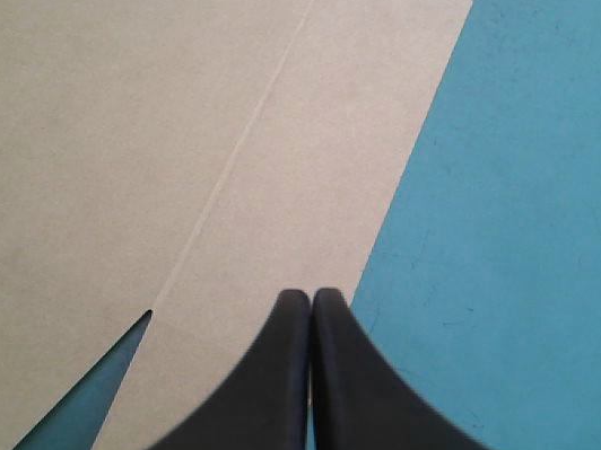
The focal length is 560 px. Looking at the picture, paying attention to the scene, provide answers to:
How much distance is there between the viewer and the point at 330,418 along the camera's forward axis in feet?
0.256

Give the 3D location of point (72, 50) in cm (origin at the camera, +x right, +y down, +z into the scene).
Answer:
(-13.5, -10.4, 32.6)

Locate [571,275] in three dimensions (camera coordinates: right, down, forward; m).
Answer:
(0.170, 0.031, 0.356)

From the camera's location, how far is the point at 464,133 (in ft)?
1.189

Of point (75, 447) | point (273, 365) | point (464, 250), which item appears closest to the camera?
point (273, 365)

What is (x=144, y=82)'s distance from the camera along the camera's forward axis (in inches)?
13.01

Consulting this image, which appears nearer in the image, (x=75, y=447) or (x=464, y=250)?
(x=75, y=447)

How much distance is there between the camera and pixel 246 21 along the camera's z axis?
0.349 meters

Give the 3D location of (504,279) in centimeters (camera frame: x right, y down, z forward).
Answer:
(12.5, 3.3, 34.8)

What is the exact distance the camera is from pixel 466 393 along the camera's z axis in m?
0.331

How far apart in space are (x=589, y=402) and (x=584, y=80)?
21.2cm

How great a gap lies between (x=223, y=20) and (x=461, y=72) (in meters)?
0.162

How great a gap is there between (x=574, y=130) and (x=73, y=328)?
0.335m

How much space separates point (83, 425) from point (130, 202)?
11.7cm

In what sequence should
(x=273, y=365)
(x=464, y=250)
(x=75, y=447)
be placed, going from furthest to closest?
(x=464, y=250)
(x=75, y=447)
(x=273, y=365)

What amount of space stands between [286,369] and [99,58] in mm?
294

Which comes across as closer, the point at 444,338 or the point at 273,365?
the point at 273,365

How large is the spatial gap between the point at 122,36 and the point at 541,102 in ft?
0.910

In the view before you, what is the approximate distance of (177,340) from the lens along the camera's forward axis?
12.11 inches

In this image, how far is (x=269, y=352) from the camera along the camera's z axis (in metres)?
0.093

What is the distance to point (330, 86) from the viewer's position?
351 millimetres

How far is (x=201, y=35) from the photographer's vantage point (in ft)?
1.123
